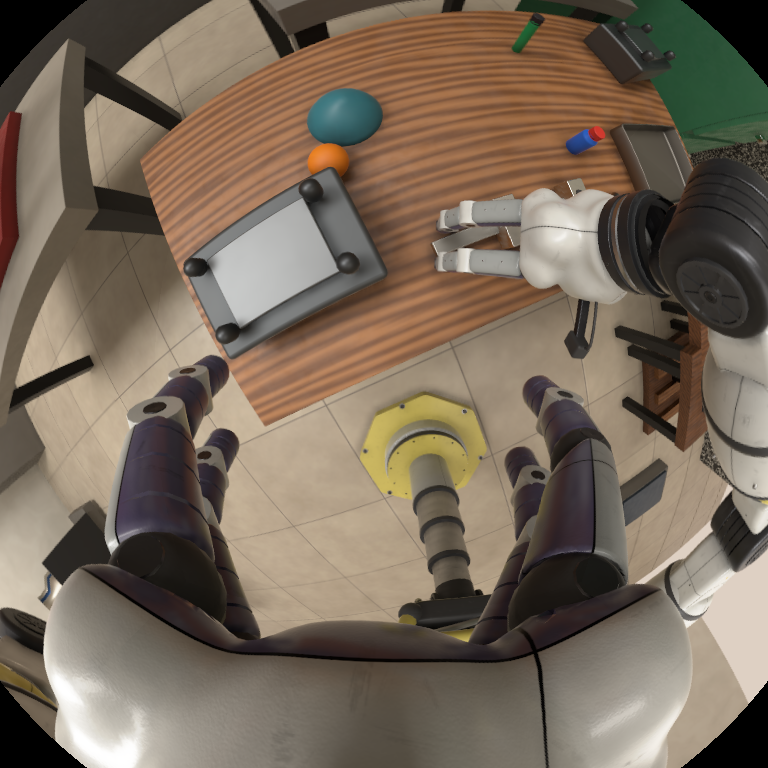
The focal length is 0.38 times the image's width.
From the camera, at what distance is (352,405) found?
1274mm

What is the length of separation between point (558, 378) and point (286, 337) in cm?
127.3

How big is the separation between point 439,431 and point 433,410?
4.05 inches

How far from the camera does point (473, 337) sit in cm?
117.3

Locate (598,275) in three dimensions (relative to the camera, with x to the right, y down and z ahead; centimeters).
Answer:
(17.7, -9.0, 18.5)

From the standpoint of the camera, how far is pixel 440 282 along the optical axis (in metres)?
0.419

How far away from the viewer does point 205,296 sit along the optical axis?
0.324m

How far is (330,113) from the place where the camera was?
28.6 centimetres

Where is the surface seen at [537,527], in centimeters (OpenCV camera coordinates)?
(4.5, 4.2, 7.1)

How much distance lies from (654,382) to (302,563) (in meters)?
2.506

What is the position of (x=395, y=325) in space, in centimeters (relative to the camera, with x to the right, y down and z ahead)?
(1.8, -9.0, 44.2)

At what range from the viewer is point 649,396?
1217mm

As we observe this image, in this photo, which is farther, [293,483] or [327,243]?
[293,483]

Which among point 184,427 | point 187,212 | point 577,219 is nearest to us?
point 184,427

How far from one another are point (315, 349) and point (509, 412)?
1.112 metres

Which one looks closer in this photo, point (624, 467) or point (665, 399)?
point (665, 399)

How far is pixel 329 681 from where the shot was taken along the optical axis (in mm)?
21

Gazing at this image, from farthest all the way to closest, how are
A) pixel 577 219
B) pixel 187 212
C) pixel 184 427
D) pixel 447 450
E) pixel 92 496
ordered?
pixel 92 496 > pixel 447 450 > pixel 187 212 > pixel 577 219 > pixel 184 427

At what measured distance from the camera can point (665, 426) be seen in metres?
0.946

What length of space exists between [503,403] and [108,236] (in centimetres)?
226.5

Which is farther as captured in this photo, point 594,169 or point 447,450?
point 447,450

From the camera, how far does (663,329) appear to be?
3.731 feet

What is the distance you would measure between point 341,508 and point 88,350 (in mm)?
1871
